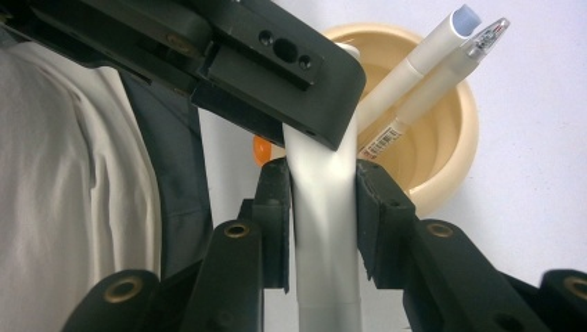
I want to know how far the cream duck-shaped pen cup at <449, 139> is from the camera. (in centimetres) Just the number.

14.2

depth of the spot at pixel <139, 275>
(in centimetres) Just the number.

6.1

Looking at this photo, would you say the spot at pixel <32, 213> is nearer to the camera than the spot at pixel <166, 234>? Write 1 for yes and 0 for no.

1

